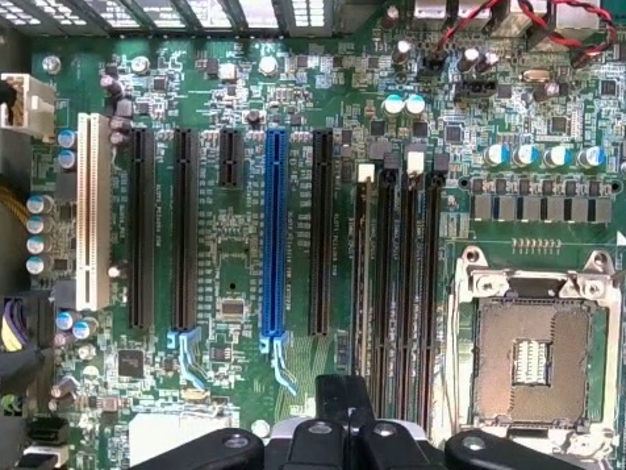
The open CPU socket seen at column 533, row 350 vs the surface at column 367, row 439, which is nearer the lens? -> the surface at column 367, row 439
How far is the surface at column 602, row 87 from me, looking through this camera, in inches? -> 9.0 inches
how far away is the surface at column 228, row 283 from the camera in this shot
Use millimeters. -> 236 millimeters
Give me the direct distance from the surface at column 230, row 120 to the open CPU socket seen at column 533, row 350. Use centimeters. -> 17.1 centimeters
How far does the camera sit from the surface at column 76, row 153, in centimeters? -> 23.0 centimeters
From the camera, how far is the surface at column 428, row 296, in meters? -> 0.228 meters
